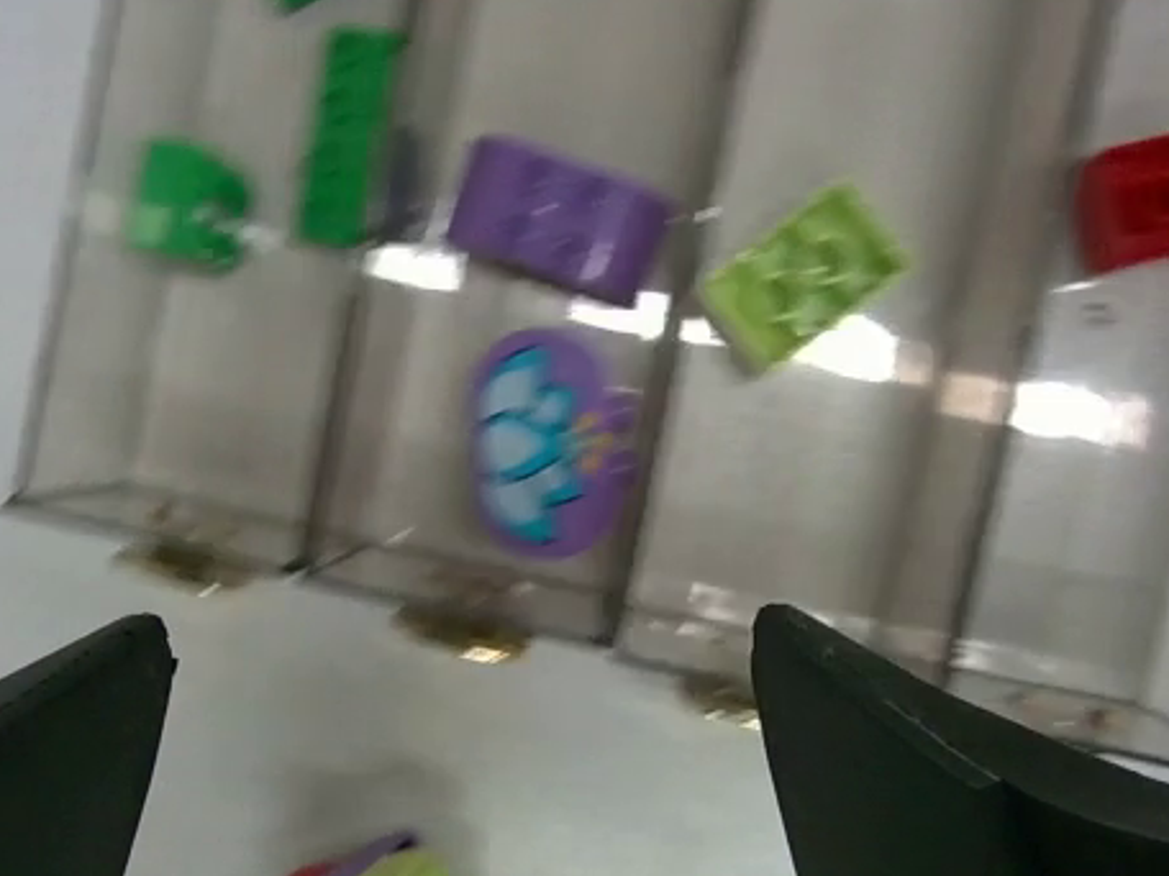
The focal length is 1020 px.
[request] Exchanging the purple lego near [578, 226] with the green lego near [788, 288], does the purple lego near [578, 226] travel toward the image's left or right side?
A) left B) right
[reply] B
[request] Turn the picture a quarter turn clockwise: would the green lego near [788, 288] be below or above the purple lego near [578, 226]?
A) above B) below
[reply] B
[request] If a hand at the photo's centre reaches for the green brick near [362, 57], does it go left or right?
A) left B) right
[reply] A
